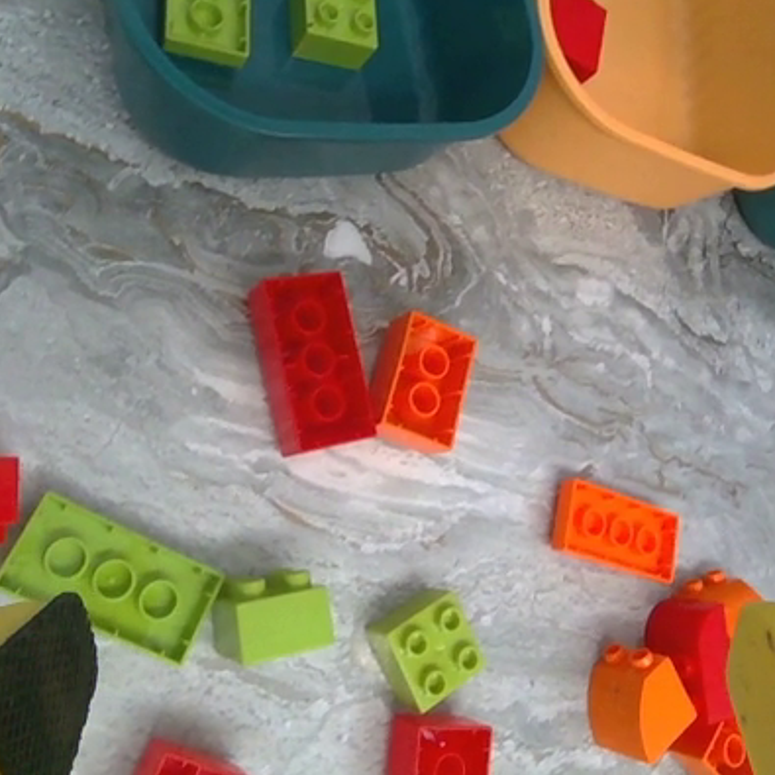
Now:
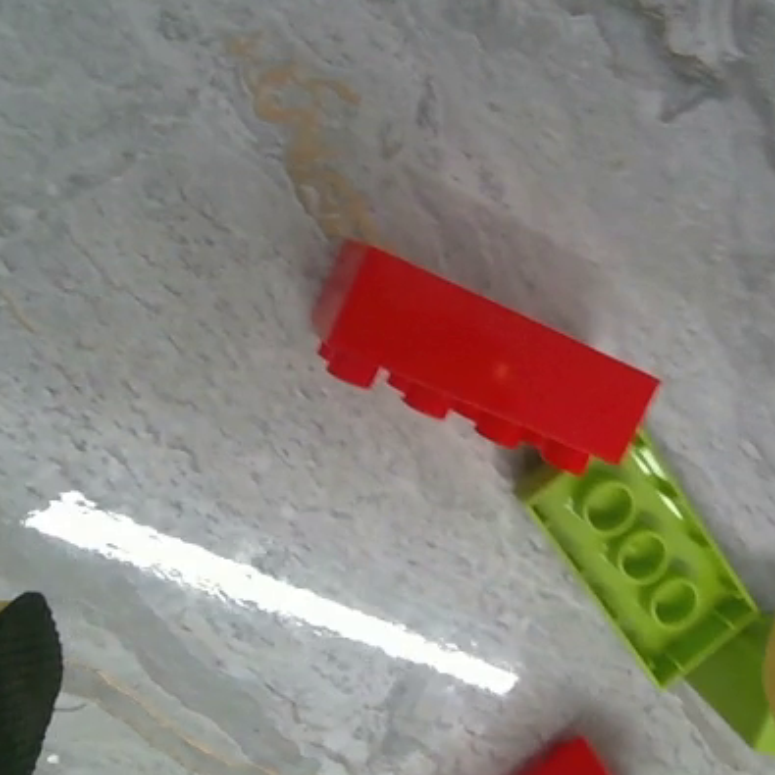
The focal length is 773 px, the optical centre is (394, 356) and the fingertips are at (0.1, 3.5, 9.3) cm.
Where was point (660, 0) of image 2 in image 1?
out of view
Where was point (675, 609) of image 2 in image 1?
[170, 605]
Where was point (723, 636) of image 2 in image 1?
[208, 605]
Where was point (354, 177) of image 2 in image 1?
out of view
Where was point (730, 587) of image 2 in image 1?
[198, 570]
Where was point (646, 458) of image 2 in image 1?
[83, 513]
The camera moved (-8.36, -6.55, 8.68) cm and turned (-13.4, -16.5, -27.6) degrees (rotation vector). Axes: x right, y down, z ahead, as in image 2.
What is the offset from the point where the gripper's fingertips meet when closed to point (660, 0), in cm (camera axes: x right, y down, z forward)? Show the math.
Match in image 1: out of view, so can't triangulate
Depth ≈ 16.6 cm
Right of the camera = (x - centre x) × depth / focal length = (660 - 394) × 16.6 / 773 = 5.7 cm
Down from the camera = (y - centre y) × depth / focal length = (0 - 356) × 16.6 / 773 = -7.6 cm
Offset = (right, down, depth) - fingertips = (5.7, -7.6, 16.6) - (0.1, 3.5, 9.3) = (5.6, -11.1, 7.3) cm
If I closed now, would that point be between the fingertips? no
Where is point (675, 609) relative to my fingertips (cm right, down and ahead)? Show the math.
Match in image 1: (170, 605)
Lens distortion: small
With the camera's turn undone = (170, 605) rotated by (13.4, 16.5, 27.6) degrees = (354, 345)
Disparity in x = 354 - 675 = -321 px
Pixels from centre = 354 - 394 = -40 px
Depth = (focal length × move right - pixels from centre × move ahead) / disparity = (773 × (-8.36) - (-40) × 8.68) / (-321) = (-6462.28 - (-347.2)) / (-321) = -6115.08 / (-321) = 19.1 cm
Right of the camera = (x - centre x) × depth / focal length = (675 - 394) × 19.1 / 773 = 6.9 cm
Down from the camera = (y - centre y) × depth / focal length = (609 - 356) × 19.1 / 773 = 6.3 cm
Offset = (right, down, depth) - fingertips = (6.9, 6.3, 19.1) - (0.1, 3.5, 9.3) = (6.8, 2.8, 9.8) cm
If I closed now, would that point be between the fingertips? no
